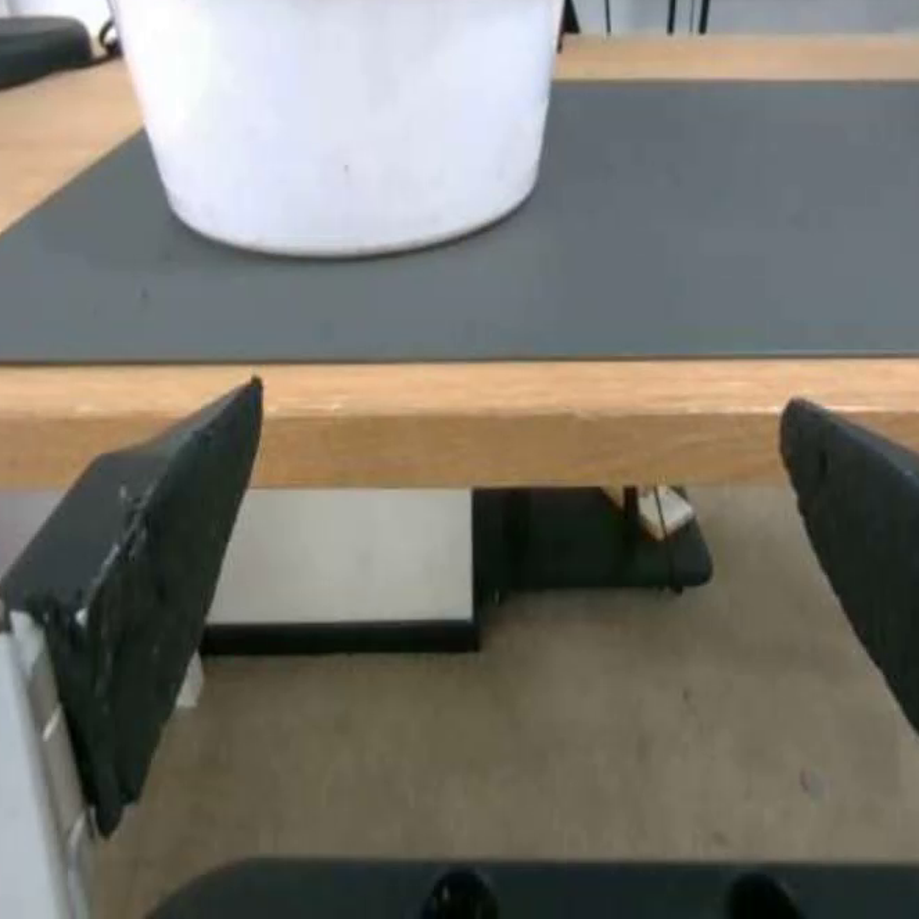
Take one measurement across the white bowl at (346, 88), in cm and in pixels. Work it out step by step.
Real size ≈ 18.5 cm
Edges: (133, 88), (550, 88)
Size in the image = 550 - 133 = 417 px
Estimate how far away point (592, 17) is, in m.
2.843
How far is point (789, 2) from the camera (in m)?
2.893
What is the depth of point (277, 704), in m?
1.108
